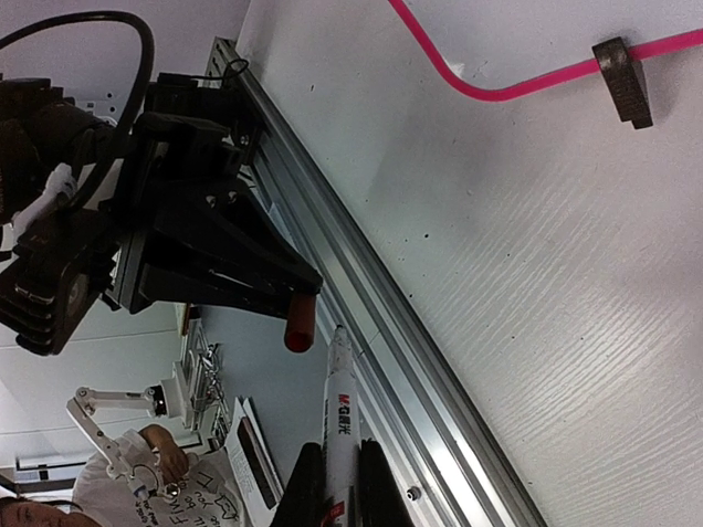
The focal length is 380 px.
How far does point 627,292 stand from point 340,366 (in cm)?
14.0

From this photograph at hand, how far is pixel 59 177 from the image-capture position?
105 mm

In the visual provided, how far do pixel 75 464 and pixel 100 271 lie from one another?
3891 millimetres

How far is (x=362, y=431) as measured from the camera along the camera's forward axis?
311 millimetres

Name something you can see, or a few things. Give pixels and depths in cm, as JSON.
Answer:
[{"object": "white marker", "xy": [338, 407], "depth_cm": 10.1}]

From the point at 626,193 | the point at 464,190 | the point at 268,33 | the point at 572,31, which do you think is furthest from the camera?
the point at 268,33

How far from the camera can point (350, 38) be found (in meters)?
0.309

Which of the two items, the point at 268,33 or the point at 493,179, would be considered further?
the point at 268,33

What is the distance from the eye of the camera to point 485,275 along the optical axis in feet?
0.719

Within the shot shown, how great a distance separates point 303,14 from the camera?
37.6 cm

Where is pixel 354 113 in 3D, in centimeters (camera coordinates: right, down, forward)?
(0.3, -13.0, 31.3)

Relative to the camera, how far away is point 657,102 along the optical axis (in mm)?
125

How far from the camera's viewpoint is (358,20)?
29.7 centimetres

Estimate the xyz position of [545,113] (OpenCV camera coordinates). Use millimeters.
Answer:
(104, -81, 176)

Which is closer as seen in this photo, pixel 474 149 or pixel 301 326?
pixel 301 326

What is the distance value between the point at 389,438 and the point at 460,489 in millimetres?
74

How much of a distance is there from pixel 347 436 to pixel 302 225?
11.80 inches

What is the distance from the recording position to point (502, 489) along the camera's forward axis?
0.657 ft
